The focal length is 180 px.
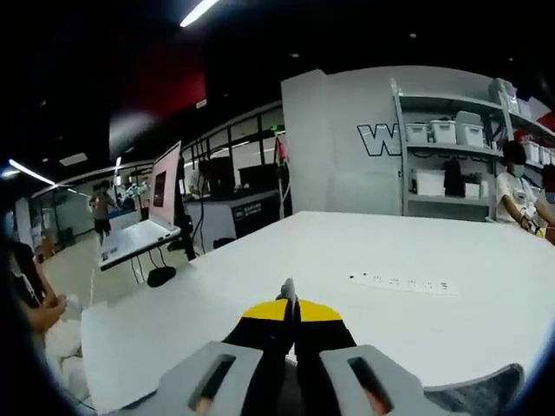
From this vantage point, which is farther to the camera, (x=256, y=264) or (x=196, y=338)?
(x=256, y=264)

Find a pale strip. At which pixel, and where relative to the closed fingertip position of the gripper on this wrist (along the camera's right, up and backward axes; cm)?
(403, 282), offset (24.2, -8.7, -19.3)

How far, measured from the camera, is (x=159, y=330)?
0.234m

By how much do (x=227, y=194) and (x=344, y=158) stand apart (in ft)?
5.709

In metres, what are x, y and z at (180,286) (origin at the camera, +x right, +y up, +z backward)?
(-0.273, -0.179, -0.392)

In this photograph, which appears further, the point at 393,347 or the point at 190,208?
the point at 190,208

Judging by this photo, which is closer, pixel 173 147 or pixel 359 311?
pixel 359 311

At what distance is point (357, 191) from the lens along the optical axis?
983 millimetres

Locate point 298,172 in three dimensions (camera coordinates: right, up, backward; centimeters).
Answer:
(17.8, 66.3, -263.0)

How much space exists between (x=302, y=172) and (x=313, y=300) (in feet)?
7.940

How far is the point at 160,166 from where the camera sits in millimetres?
519

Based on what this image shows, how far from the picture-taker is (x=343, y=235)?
2.124 ft

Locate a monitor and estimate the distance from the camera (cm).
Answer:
(166, 186), 45.4 cm

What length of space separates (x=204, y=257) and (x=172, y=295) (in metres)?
0.221

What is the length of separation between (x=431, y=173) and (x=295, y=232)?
183.7 cm

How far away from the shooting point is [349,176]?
100.6 cm

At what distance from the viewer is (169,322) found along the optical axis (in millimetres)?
260

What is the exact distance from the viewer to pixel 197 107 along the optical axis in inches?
12.75

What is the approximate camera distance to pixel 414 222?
67.3 cm

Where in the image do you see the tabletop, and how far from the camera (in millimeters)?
[364,260], 448 millimeters
